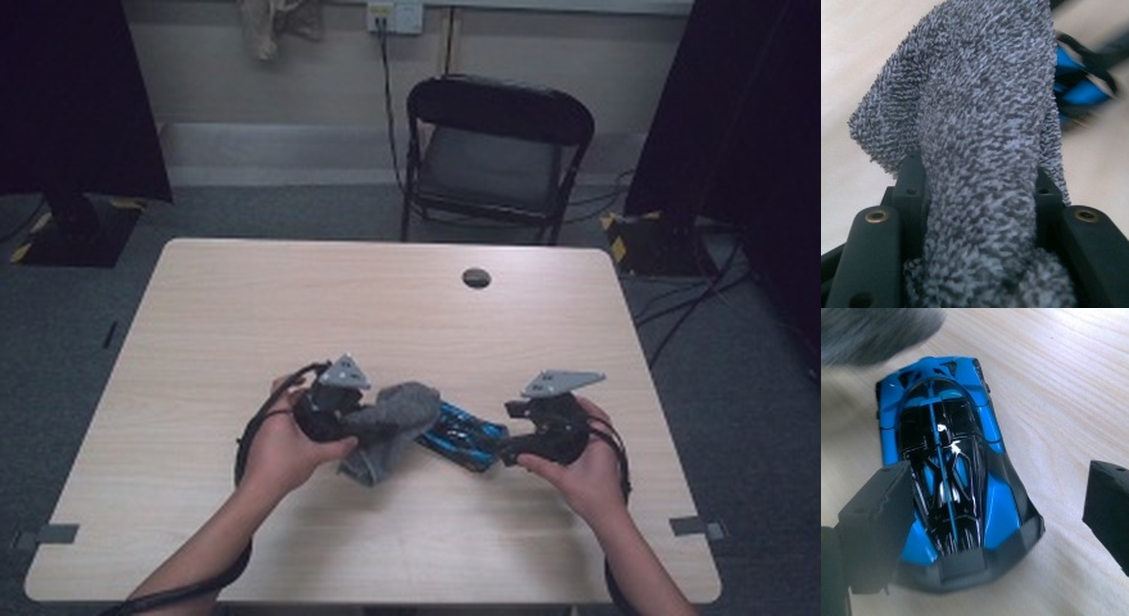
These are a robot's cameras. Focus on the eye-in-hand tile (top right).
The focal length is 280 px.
**Question:** Work out how far the soft grey terry cloth near (982, 129) is from the spot at pixel (980, 159). (in cm)
**Answer:** 0.8 centimeters

**Question:** Let me know the depth of the soft grey terry cloth near (982, 129). (in cm)
**Answer:** 7.0 centimeters

**Question:** Is the spot at pixel (935, 159) located more distant from the camera compared to the spot at pixel (1120, 166)?
**Answer:** No

**Question:** Tell me the distance between the camera and the spot at pixel (839, 149). (in cm)
**Answer:** 16.1 centimeters

**Question:** Say how far the spot at pixel (997, 154) is from the spot at pixel (1120, 166). (in cm)
**Answer:** 17.1 centimeters

**Question:** How much distance separates the camera from the spot at pixel (980, 159) in cm?
**Answer:** 6.7 centimeters

**Question:** Which is the closer of the two, the spot at pixel (1111, 111) or the spot at pixel (1008, 145)?
**Answer:** The spot at pixel (1008, 145)

**Question:** Depth to the spot at pixel (997, 154), please. (in cm)
**Answer:** 6.7 centimeters

